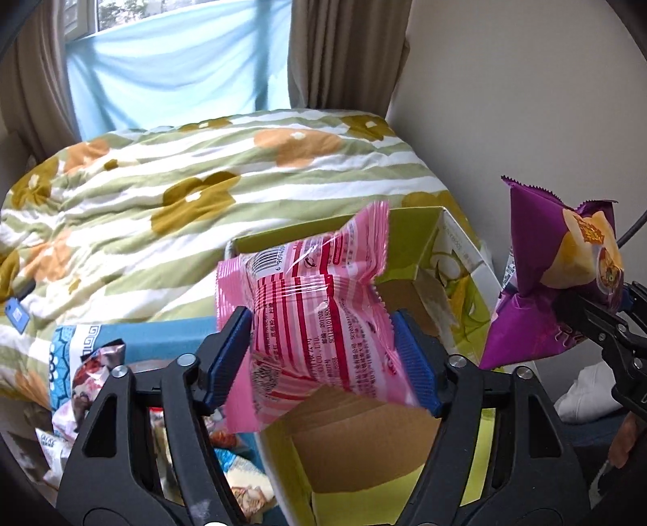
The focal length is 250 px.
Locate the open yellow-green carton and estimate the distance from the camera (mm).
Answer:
[409, 259], 341 mm

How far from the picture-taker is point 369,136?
0.967m

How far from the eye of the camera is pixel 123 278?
19.82 inches

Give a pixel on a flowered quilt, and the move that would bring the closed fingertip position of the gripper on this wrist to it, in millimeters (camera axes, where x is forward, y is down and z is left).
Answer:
[202, 170], offset (599, -291, 400)

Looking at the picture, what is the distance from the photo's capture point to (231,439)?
0.195m

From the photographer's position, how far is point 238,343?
0.093 m

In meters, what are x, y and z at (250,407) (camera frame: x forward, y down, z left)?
(0.112, 0.087, 0.040)

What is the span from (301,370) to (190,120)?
4.334ft

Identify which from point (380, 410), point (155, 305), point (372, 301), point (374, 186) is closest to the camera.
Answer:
point (372, 301)

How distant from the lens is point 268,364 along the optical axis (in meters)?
0.110

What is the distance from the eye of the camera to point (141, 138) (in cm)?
84.0

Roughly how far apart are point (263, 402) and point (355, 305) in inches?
2.94

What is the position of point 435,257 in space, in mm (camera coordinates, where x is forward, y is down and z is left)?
(313, 12, -151)

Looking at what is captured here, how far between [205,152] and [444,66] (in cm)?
96.8

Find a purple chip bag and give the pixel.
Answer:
[538, 283]

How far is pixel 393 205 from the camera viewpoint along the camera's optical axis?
741 millimetres

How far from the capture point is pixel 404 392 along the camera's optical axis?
3.86 inches

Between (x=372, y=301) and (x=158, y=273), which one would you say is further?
(x=158, y=273)

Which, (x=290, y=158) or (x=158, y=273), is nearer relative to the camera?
(x=158, y=273)

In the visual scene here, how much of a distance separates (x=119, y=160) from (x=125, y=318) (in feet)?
2.234

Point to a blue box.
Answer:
[81, 344]
